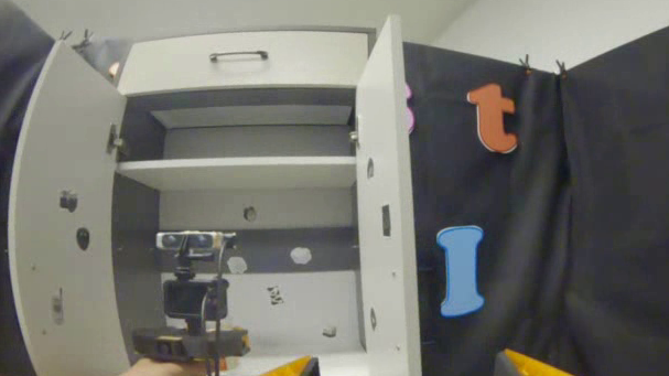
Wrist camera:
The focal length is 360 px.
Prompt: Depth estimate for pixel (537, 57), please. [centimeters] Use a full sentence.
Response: The distance from the camera to pixel (537, 57) is 141.5 cm.

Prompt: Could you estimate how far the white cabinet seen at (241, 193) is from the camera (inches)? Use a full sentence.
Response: The white cabinet seen at (241, 193) appears at a camera distance of 33.5 in.

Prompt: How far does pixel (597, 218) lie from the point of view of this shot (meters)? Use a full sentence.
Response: Looking through the camera, pixel (597, 218) is about 0.946 m away.

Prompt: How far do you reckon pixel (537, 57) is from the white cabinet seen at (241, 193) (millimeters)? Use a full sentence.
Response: The 3D distance between pixel (537, 57) and the white cabinet seen at (241, 193) comes to 1513 mm.

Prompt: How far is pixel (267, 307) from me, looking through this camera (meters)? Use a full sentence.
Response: In camera coordinates, pixel (267, 307) has a depth of 0.815 m.

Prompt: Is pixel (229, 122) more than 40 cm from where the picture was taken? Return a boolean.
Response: True

